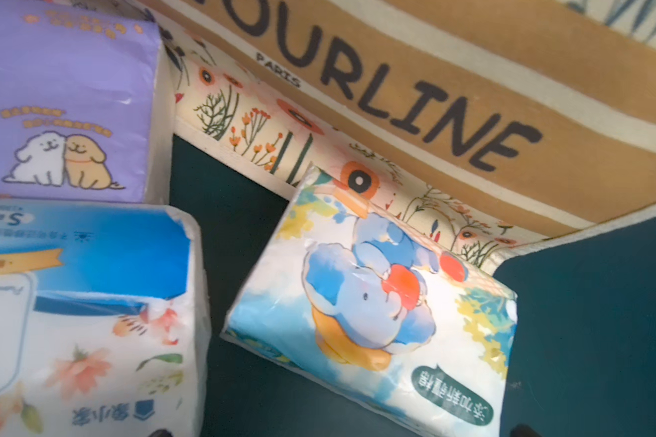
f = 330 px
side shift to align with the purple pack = Left: 4.9 inches.
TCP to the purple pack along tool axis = 2.8 inches.
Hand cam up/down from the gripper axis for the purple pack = Up.
